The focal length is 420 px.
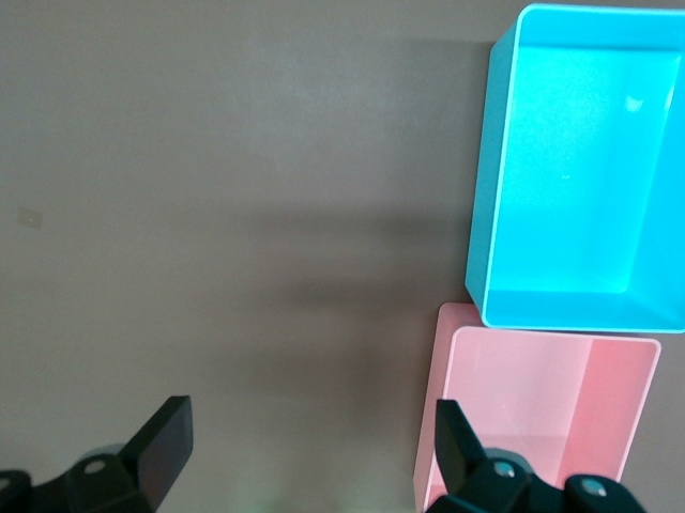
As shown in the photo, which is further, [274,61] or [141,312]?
[141,312]

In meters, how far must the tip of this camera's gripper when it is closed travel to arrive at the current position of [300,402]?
0.460

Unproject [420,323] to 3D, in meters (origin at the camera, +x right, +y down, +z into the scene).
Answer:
(0.102, 0.089, 0.566)

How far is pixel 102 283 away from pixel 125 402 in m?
0.181

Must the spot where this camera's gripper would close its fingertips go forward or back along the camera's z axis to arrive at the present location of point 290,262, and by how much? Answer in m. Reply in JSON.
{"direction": "forward", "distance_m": 0.378}

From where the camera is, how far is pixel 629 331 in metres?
0.460

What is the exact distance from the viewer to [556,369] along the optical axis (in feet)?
1.900

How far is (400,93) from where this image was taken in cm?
48.9

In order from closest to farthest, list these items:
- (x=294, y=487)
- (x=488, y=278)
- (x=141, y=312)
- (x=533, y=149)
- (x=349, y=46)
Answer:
(x=488, y=278) < (x=349, y=46) < (x=533, y=149) < (x=141, y=312) < (x=294, y=487)

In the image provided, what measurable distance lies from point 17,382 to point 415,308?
0.571m

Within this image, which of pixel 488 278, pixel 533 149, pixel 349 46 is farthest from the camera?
pixel 533 149

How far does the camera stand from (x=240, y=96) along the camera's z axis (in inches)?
19.24

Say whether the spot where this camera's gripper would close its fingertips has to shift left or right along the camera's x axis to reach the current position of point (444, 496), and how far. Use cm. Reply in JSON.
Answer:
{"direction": "right", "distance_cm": 3.2}

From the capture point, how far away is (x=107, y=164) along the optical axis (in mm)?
507

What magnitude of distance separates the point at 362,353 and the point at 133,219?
34.9cm

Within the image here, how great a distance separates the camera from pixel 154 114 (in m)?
0.493

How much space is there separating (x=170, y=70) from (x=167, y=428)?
1.542 feet

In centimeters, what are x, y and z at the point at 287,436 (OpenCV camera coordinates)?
(-8.6, 26.4, 61.1)

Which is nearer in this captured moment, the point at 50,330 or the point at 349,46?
the point at 349,46

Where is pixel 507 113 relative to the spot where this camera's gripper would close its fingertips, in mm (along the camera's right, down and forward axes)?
(170, -202, 240)

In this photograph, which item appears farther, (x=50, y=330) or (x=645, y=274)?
(x=50, y=330)

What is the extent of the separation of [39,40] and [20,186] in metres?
0.175

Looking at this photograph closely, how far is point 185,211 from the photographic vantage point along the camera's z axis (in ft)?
1.715

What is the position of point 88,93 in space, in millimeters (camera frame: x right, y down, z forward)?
(-304, -195, 486)

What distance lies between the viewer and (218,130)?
49.8 centimetres

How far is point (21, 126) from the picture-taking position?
494 mm

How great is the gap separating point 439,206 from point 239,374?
358mm
